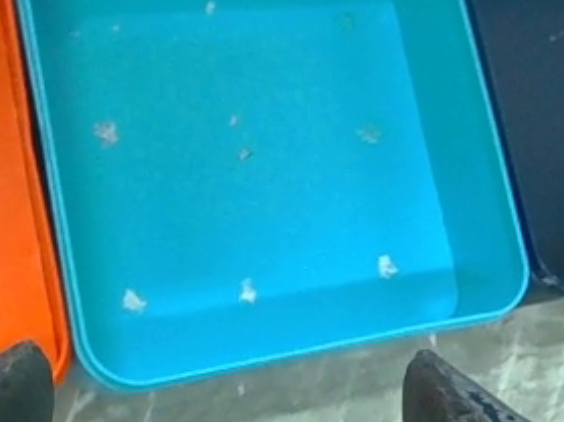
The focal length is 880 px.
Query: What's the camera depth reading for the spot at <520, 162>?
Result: 43.9 centimetres.
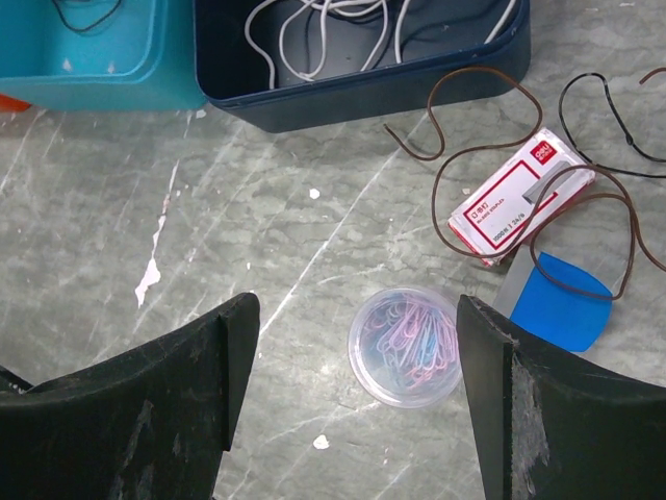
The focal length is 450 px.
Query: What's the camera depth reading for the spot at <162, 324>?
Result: 34.6 centimetres.
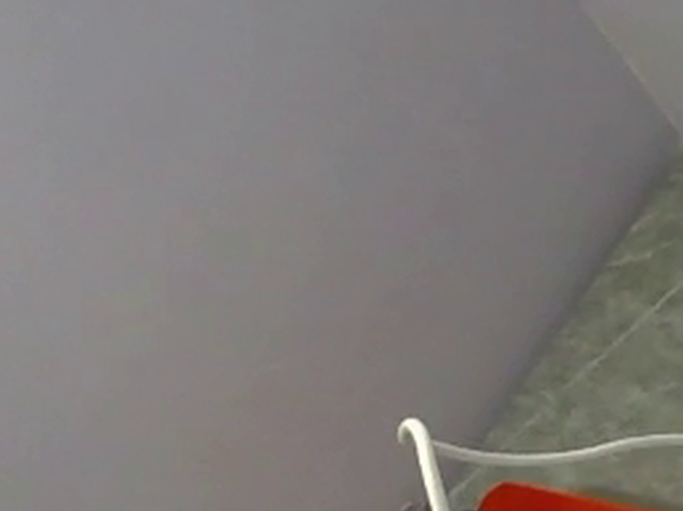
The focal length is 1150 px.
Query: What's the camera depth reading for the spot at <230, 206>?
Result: 82.7 centimetres.
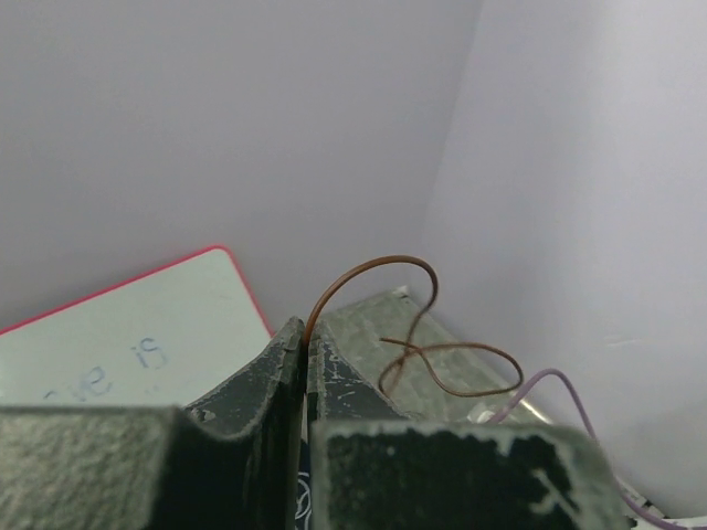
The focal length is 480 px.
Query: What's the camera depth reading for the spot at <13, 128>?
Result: 52.1 centimetres.
